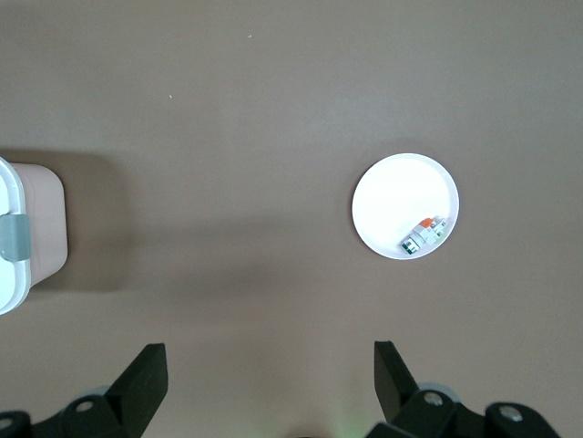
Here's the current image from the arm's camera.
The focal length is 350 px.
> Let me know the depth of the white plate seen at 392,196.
61.9 centimeters
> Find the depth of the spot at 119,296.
65.2 centimeters
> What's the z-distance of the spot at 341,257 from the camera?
64.1 centimeters
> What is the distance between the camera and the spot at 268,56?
58.8 centimeters
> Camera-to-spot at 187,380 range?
67.9 centimeters
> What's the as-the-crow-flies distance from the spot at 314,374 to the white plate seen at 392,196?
36.8 centimeters
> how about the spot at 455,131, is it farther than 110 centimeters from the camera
no
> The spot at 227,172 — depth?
61.8 centimeters
